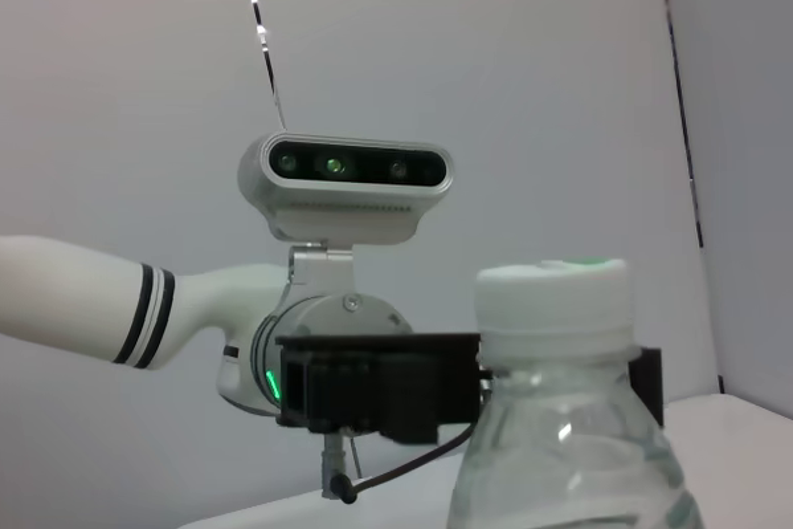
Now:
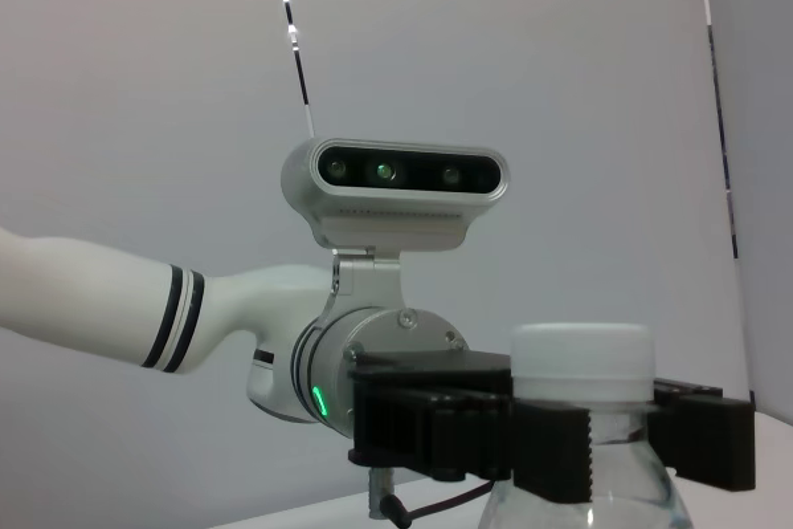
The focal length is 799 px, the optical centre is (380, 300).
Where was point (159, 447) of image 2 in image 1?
[138, 445]
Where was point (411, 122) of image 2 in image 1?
[381, 120]
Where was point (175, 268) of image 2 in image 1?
[146, 266]
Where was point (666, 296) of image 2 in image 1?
[634, 286]
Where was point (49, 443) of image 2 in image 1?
[28, 444]
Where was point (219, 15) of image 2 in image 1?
[188, 16]
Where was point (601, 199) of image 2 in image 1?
[569, 192]
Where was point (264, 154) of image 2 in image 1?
[236, 153]
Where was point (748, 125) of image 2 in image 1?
[709, 117]
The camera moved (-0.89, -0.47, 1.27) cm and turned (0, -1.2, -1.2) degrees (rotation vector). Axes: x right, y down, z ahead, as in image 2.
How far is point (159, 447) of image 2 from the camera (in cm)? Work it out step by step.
In image 1: (138, 445)
Lens distortion: small
Corrected for the turn = (138, 445) rotated by (0, 1.2, 1.2) degrees = (153, 439)
Disparity in y = 439 - 447 = -8 px, too small to triangulate
Estimated depth ~ 79.5 cm
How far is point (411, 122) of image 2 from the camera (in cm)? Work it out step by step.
In image 1: (381, 120)
Lens distortion: small
Corrected for the turn = (381, 120) rotated by (0, 1.2, 1.2) degrees = (402, 120)
Disparity in x = 402 - 411 = -9 px, too small to triangulate
Estimated depth ~ 78.3 cm
